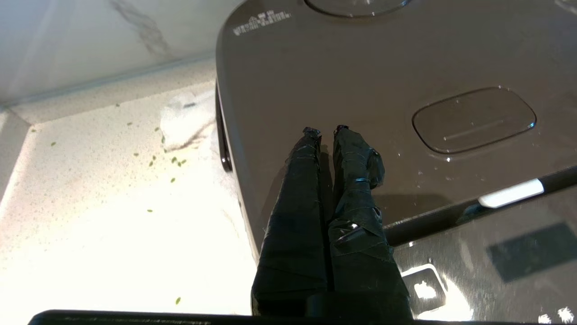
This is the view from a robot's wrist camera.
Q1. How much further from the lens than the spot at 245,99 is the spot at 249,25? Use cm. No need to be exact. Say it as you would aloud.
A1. four centimetres

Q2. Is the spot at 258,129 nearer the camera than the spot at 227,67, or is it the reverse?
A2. the spot at 258,129

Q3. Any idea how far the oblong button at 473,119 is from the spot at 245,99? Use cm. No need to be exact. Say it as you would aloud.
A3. sixteen centimetres

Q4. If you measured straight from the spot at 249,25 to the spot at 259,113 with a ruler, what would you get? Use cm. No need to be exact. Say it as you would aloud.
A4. ten centimetres

